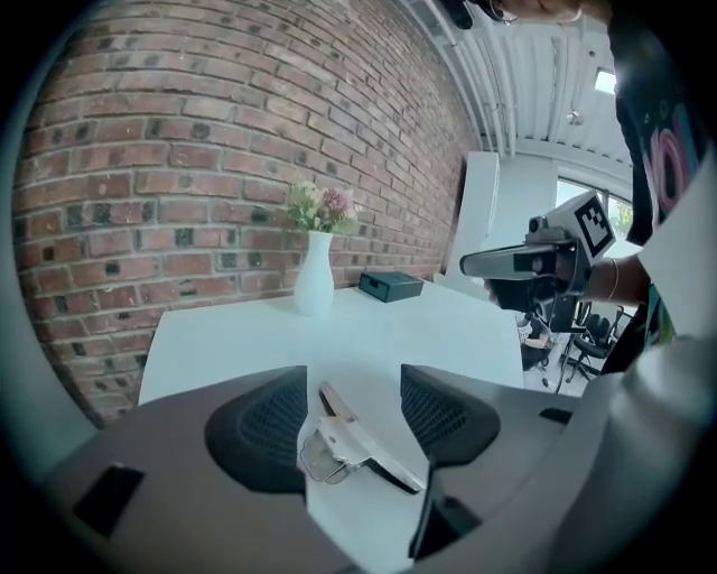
Input: How far does point (x=268, y=207) sit from point (x=397, y=401)? Measure in millimetres.
Output: 505
Input: Next, the distance between point (x=365, y=174) and point (x=505, y=241). Measure in millimetres.
Output: 2530
Input: Which of point (x=360, y=361) or point (x=268, y=207) is the shorter distance from the camera?
Output: point (x=360, y=361)
Input: How far is point (x=392, y=336) from me, looking through this camera? Measure in millimetres.
Output: 388
Input: Looking at this photo, what's the depth of point (x=381, y=178)? Measure in millimetres.
Output: 643
Input: Please compare point (x=365, y=174) and point (x=397, y=401) and say which is nearer to the camera.
Output: point (x=397, y=401)
Input: What's the camera depth reading for point (x=505, y=241)? Measure in millimetres.
Output: 1953
